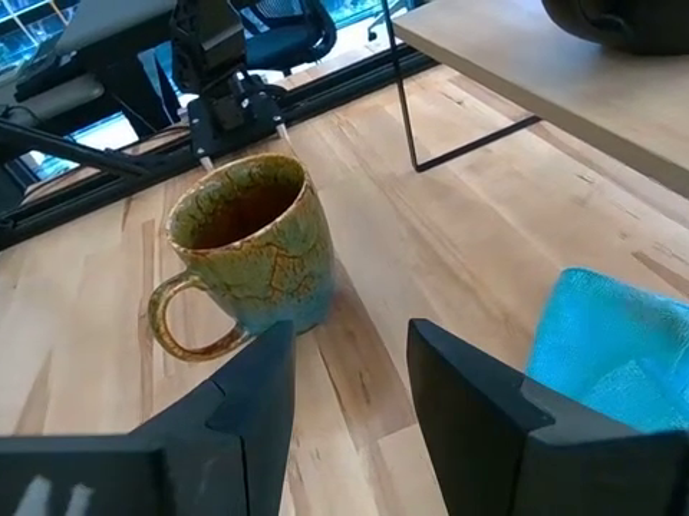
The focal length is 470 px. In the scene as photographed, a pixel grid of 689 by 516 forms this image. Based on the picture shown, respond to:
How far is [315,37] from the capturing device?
2497mm

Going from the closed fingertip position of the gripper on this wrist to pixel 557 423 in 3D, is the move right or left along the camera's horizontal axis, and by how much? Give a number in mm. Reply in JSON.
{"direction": "right", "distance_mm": 25}

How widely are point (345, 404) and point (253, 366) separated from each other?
9.57 inches

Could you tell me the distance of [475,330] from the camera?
0.323 meters

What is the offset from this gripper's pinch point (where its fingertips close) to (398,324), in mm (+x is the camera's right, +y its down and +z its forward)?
(36, 30, 234)

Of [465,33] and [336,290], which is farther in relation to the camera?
[336,290]

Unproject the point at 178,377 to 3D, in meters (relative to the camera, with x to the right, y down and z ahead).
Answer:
(-0.132, 0.095, 0.359)

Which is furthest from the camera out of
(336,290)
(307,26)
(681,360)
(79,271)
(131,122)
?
(307,26)

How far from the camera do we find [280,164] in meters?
0.329

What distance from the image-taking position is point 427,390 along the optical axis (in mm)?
92

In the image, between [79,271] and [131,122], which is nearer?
[79,271]

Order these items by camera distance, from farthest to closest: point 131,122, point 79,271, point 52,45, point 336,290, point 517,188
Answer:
point 52,45
point 131,122
point 79,271
point 517,188
point 336,290

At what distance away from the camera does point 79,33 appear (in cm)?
82.0

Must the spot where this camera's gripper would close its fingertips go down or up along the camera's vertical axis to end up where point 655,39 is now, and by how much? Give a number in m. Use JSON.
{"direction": "up", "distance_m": 0.117}

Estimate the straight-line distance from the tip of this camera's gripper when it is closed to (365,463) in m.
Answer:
0.195

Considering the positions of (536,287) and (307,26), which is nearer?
(536,287)

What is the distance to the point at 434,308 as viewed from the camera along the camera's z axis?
346 millimetres

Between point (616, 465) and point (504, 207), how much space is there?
38.1 cm

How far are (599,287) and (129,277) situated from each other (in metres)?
0.425

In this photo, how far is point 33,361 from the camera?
0.417 meters

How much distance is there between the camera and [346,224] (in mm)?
445

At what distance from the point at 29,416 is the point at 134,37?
0.715 metres

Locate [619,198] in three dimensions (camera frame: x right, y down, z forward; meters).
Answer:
(0.216, -0.047, 0.378)

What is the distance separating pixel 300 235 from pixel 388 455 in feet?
0.464

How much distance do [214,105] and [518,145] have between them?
0.367 meters

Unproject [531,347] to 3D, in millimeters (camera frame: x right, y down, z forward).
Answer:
(115, 56, 294)

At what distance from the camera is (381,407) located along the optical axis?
0.298 meters
